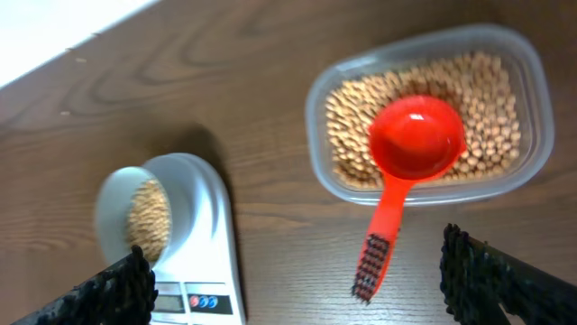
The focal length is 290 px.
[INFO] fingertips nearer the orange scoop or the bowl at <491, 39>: The orange scoop.
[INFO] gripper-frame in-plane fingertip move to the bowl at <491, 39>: Right: 14cm / up: 6cm.
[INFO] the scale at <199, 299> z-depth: 35cm.
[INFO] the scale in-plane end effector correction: Left: 11cm / down: 23cm.
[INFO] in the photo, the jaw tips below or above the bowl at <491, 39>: Below.
